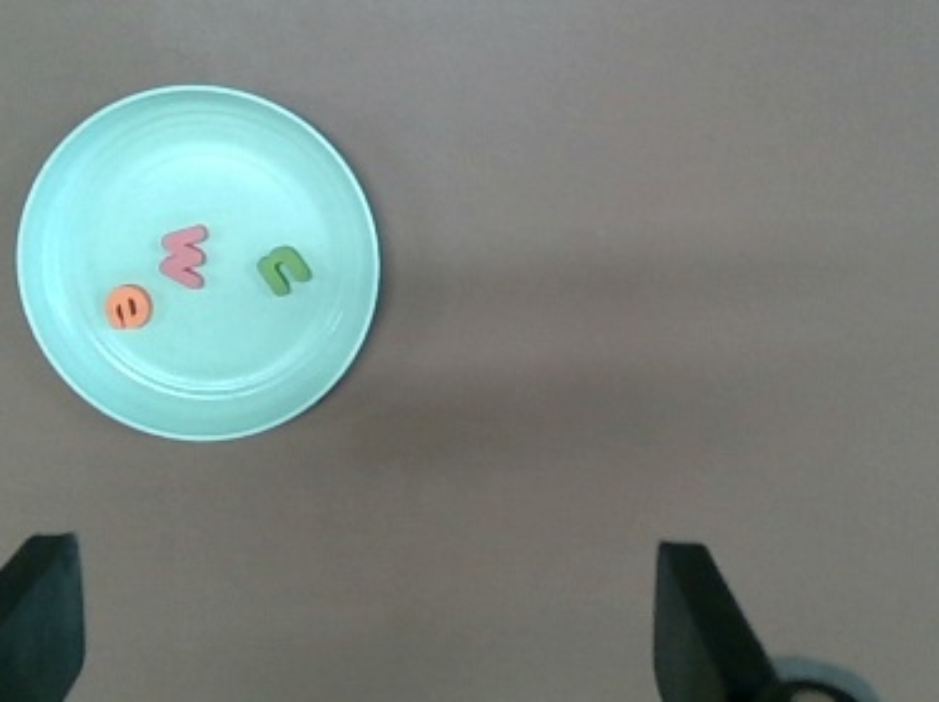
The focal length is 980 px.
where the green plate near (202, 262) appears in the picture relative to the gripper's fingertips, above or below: above
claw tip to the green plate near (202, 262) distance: 408 millimetres
